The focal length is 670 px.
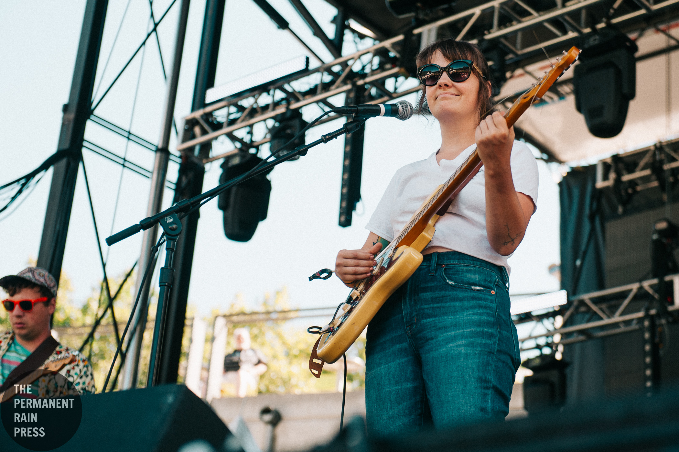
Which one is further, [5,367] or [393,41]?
[393,41]

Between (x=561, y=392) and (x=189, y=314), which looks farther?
(x=189, y=314)

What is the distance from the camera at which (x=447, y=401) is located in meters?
1.51

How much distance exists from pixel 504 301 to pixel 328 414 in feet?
20.1

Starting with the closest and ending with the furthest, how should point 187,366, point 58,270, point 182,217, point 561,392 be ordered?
1. point 182,217
2. point 58,270
3. point 561,392
4. point 187,366

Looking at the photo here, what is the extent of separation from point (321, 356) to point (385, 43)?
3929mm

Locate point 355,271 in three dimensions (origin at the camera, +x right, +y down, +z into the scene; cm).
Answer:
(4, 12, 176)

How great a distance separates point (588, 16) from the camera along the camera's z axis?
16.6ft

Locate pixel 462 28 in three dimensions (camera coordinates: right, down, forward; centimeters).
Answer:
(110, -177, 604)

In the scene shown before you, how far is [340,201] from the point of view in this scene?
5.28 metres

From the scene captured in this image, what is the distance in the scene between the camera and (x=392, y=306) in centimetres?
170

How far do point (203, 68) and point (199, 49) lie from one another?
0.17 metres

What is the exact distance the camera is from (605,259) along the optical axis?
302 inches

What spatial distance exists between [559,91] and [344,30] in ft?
8.23

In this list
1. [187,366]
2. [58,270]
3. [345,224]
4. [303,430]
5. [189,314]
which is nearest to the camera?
[58,270]

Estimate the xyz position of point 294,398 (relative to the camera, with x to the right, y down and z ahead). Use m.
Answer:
(-0.52, 1.96, 7.69)

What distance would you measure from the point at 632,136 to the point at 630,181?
977mm

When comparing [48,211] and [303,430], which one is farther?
[303,430]

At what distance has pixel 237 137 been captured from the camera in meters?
6.11

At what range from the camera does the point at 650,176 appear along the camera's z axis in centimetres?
768

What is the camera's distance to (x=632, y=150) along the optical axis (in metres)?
7.84

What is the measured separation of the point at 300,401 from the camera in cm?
764

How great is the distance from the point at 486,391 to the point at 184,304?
4069 mm
